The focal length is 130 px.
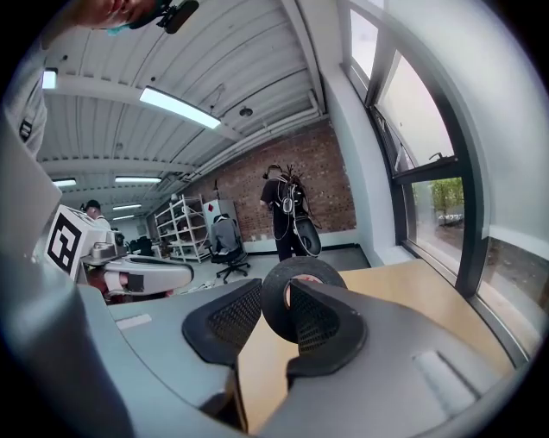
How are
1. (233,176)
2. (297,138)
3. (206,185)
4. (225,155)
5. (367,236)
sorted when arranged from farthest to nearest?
(206,185) → (233,176) → (225,155) → (297,138) → (367,236)

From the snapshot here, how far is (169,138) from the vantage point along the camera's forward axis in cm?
195.3

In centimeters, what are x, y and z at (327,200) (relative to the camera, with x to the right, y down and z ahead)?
(101.4, -35.3, 237.0)

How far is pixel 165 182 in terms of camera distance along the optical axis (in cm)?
349.9

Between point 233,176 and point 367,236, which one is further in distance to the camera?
point 233,176

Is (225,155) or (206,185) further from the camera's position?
(206,185)

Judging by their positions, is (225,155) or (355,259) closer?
(355,259)

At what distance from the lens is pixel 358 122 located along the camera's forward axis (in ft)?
3.357

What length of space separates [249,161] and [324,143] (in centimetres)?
173.6

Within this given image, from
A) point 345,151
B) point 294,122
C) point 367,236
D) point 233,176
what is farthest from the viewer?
point 233,176

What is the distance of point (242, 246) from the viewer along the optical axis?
8.094 feet

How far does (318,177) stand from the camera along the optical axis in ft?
7.765

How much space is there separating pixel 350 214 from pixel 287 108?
2414 millimetres

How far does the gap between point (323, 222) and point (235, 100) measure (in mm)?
2719

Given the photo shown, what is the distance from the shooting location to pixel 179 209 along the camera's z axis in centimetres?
387.0

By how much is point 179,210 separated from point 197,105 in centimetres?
345.5

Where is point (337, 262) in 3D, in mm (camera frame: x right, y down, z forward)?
(1016, 712, 1948)

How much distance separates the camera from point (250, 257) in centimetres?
317.0

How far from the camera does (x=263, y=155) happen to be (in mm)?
2741

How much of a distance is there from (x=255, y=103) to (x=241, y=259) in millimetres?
3158

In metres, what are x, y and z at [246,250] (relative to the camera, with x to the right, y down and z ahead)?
(-0.751, 0.847, 3.402)

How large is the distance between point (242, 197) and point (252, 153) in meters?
1.095

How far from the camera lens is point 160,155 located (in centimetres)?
237.7
